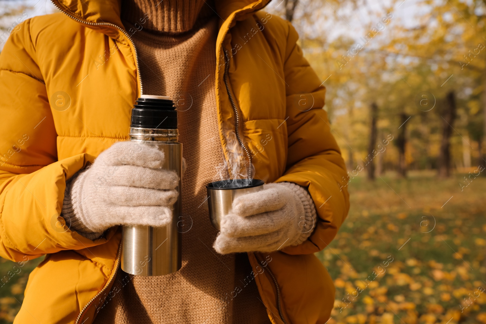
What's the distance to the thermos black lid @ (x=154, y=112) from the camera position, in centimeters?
53
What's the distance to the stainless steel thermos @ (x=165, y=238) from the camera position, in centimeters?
58
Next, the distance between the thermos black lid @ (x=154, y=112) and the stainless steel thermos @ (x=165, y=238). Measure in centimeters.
17
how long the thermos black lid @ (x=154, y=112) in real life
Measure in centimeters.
6
